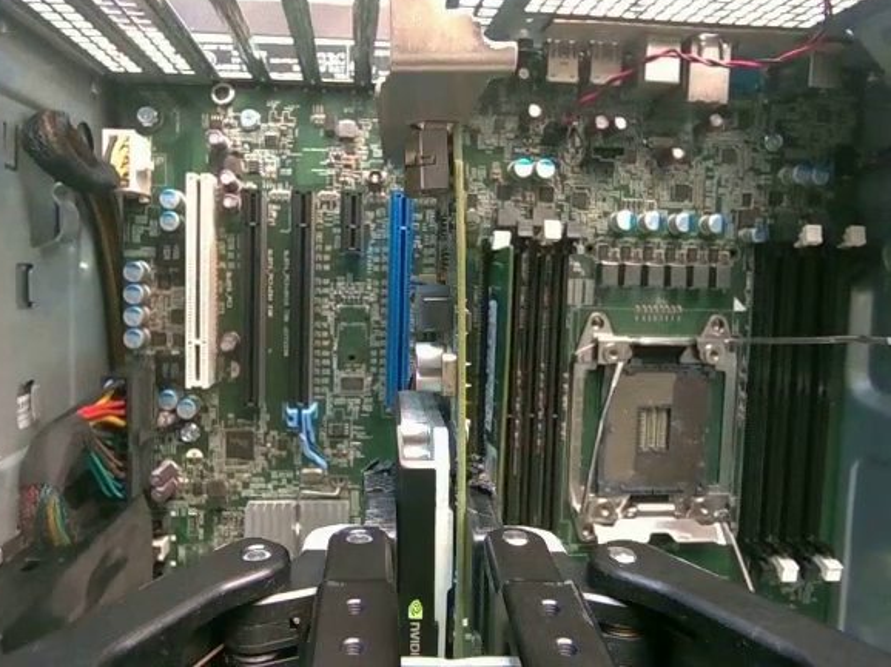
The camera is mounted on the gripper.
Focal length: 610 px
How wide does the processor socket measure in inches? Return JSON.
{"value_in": 3.2}
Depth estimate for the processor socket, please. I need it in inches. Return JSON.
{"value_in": 10.7}
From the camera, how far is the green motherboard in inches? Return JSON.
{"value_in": 10.2}
